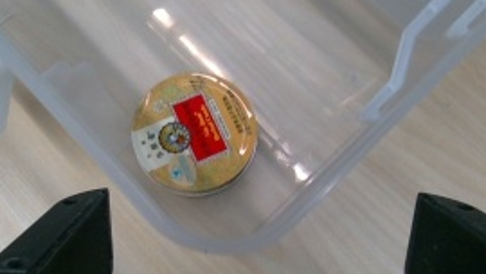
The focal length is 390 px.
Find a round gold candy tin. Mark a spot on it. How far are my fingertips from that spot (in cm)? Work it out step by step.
Where the fingertips would meet: at (251, 204), depth ≈ 11.2 cm
Round gold candy tin: at (197, 127), depth ≈ 21.1 cm
Ahead = object depth - fingertip depth = 21.1 - 11.2 = 9.9 cm
Right of the fingertips ≈ -2.2 cm
Down from the fingertips ≈ -3.6 cm
Total distance = sqrt(ahead^2 + right^2 + down^2) = sqrt(9.9^2 + (-2.2)^2 + (-3.6)^2) = 10.8 cm
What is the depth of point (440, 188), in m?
0.25
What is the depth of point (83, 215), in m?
0.08
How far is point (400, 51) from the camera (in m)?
0.27
